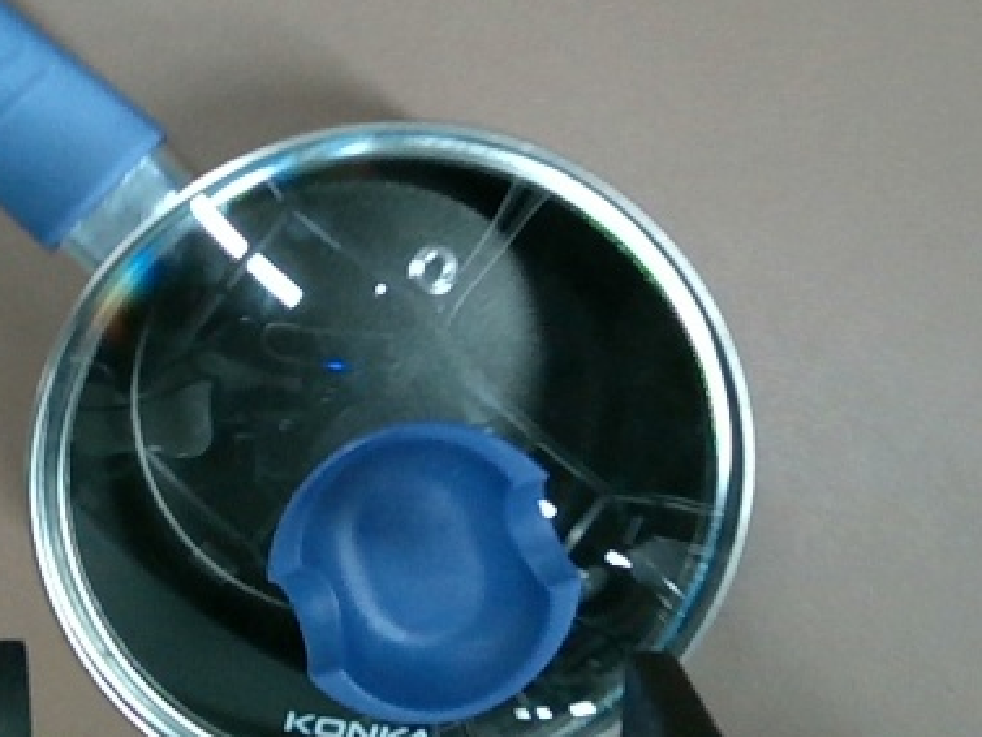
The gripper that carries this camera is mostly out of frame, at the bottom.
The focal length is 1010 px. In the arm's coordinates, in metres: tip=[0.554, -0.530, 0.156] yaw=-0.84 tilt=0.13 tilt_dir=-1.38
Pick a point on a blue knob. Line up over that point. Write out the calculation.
Blue knob: at (425, 561)
Spot straight below the gripper: (320, 636)
Gap right in the image ≈ 0.021 m
Gap up in the image ≈ 0.012 m
Image right, in the arm's axes = (cos(yaw), sin(yaw)) = (cos(-0.84), sin(-0.84)) = (0.667, -0.745)
Image up, in the arm's axes = (-sin(yaw), cos(yaw)) = (0.745, 0.667)
Move = gap right * image right + gap up * image up = 0.021 * (0.667, -0.745) + 0.012 * (0.745, 0.667) = (0.023, -0.008) m
New position = tip + move = (0.554, -0.530) + (0.023, -0.008) = (0.577, -0.538) m
Distance to move = sqrt(0.023^2 + (-0.008)^2) = 0.024 m
Lined up before moving (within 0.02 m)? 0.024 >= 0.02, so no
